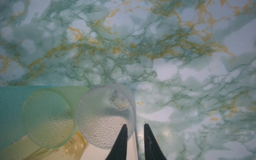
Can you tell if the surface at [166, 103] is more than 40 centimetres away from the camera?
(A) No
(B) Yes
A
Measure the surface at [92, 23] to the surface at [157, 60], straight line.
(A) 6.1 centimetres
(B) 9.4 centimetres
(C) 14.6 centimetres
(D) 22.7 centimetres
C
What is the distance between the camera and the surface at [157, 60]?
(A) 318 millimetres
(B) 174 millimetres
B
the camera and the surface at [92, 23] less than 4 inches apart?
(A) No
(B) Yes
A
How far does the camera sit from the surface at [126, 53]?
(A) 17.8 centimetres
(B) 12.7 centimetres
A
